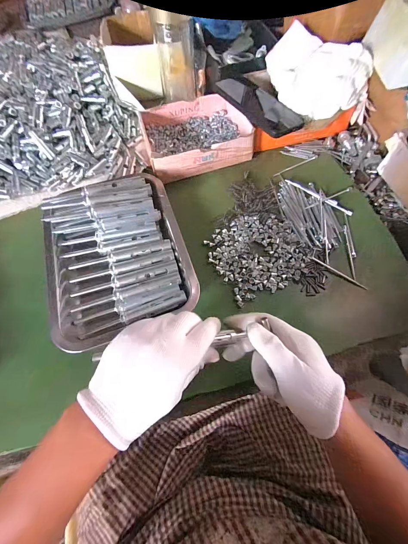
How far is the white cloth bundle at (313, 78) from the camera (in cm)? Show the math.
Endpoints: (265, 57), (366, 93)
Physical size: about 17.7 cm
Apparent size = sqrt((366 - 265)^2 + (93 - 57)^2) = 107 px
Focal length: about 250 px
Depth = focal length * physical size / apparent size = 250 * 17.7 / 107 = 41.4 cm
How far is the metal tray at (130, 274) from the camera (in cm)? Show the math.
Endpoints: (49, 198), (103, 348)
Physical size: about 22.2 cm
Apparent size = sqrt((103 - 49)^2 + (348 - 198)^2) = 159 px
Depth = focal length * physical size / apparent size = 250 * 22.2 / 159 = 34.9 cm
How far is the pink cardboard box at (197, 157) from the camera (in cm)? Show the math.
Endpoints: (147, 151), (250, 123)
Physical size: about 19.2 cm
Apparent size = sqrt((250 - 147)^2 + (151 - 123)^2) = 107 px
Depth = focal length * physical size / apparent size = 250 * 19.2 / 107 = 44.9 cm
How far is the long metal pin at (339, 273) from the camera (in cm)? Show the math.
Endpoints: (308, 257), (366, 290)
Physical size: about 9.3 cm
Apparent size = sqrt((366 - 308)^2 + (290 - 257)^2) = 67 px
Depth = focal length * physical size / apparent size = 250 * 9.3 / 67 = 34.7 cm
